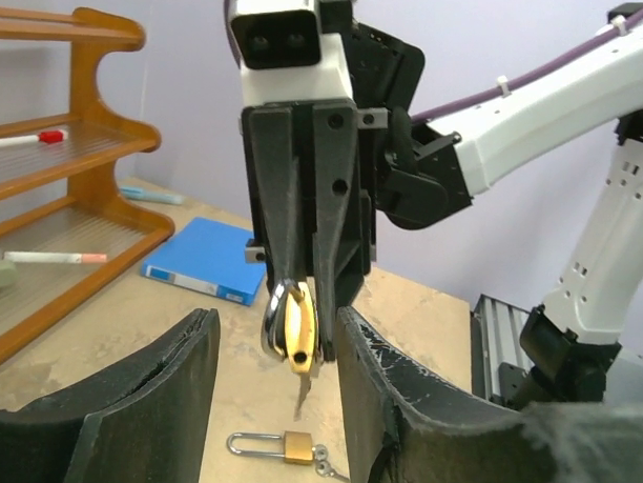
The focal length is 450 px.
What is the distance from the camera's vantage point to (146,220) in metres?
0.707

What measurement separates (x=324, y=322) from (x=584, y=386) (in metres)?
0.396

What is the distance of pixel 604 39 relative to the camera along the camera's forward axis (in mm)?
364

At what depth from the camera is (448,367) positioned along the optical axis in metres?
0.619

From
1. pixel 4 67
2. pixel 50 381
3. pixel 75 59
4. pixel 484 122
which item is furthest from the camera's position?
pixel 75 59

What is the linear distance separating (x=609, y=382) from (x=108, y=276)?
0.729 m

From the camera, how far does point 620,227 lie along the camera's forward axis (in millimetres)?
417

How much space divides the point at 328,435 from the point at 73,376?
0.263m

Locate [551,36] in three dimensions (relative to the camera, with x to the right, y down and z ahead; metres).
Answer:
(0.331, -0.296, 0.665)

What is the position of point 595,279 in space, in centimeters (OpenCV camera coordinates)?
(26.0, 3.6, 44.1)

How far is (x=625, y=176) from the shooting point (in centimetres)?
41.0

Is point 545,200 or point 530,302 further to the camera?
point 530,302

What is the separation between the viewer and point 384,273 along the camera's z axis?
827mm

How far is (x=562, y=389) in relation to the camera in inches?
18.97

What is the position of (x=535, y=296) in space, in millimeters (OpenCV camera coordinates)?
(372, 95, 804)

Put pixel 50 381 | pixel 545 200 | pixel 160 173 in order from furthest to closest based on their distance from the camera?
pixel 160 173, pixel 545 200, pixel 50 381

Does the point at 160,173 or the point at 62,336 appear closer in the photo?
the point at 62,336

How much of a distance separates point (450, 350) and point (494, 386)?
0.250 feet

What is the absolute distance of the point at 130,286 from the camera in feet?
1.926

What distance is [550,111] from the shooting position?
34.4 centimetres

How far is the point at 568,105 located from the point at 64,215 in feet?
2.265

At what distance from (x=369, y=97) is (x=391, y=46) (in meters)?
0.033

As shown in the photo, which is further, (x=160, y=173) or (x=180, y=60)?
(x=160, y=173)
